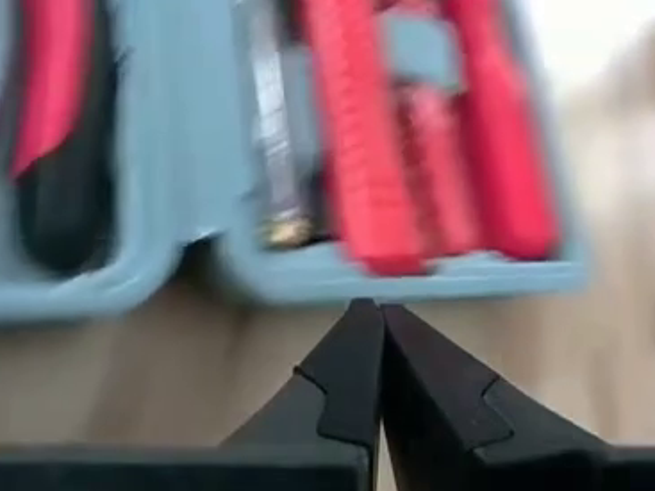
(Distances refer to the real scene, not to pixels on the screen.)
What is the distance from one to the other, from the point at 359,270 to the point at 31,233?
0.064 m

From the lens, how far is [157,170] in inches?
4.16

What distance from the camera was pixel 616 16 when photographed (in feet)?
1.012

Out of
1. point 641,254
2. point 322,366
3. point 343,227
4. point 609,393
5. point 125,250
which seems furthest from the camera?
point 641,254

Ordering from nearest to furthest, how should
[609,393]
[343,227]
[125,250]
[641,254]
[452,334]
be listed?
[125,250]
[343,227]
[452,334]
[609,393]
[641,254]

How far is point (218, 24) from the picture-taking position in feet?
0.390

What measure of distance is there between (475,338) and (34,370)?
0.390ft

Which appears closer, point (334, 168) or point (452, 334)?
point (334, 168)

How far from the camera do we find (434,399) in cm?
6.8

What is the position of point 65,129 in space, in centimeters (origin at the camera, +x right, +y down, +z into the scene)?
(-4.6, -2.0, 10.0)

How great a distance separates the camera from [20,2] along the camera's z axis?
4.20 inches

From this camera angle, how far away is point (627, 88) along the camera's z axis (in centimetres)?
29.0

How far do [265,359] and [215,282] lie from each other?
0.068ft

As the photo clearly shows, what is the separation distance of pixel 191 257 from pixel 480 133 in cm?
9.0

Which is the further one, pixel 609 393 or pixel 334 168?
pixel 609 393

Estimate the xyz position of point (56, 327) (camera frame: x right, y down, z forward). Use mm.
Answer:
(-51, 15, 108)

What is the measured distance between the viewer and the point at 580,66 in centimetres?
26.7

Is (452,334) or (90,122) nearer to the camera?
(90,122)

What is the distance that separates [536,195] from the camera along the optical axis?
0.533ft

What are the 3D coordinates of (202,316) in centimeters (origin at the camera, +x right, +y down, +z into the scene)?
(-2.7, 1.5, 12.6)

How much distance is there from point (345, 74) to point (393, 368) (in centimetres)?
8.0

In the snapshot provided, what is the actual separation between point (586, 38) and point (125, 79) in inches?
9.73

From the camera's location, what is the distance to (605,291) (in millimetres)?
225
